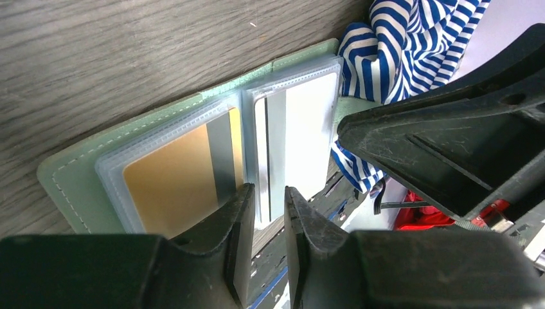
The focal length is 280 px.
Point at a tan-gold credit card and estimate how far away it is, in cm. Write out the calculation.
Location: (184, 178)
Edges: (136, 208), (241, 151)
Span in pixels = √((241 - 136)² + (208 - 151)²) = 119 px
Physical span ≈ 5.1 cm
Distance = focal length × physical span / span in pixels = 280 × 5.1 / 119 = 12.0 cm
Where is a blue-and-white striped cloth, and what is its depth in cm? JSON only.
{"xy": [430, 20], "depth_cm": 20.3}
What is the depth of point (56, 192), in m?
0.085
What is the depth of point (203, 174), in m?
0.119
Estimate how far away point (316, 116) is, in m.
0.164
